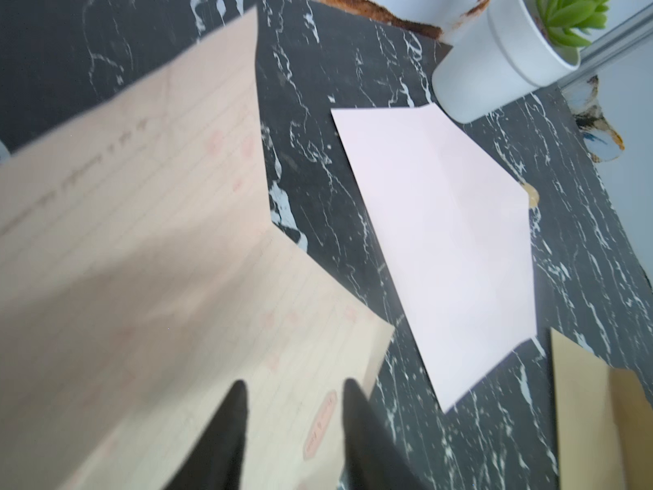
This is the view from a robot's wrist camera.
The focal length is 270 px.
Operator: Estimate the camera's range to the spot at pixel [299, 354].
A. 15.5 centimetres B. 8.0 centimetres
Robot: A.
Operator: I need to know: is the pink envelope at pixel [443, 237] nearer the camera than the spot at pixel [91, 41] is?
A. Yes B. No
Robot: B.
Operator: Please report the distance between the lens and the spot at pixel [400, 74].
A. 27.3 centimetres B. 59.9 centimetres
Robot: A.
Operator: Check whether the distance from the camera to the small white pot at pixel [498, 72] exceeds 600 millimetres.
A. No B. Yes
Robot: A.
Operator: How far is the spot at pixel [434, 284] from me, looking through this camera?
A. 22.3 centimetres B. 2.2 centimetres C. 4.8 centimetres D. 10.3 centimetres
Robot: A.
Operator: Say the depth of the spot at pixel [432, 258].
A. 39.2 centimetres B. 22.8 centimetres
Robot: B.
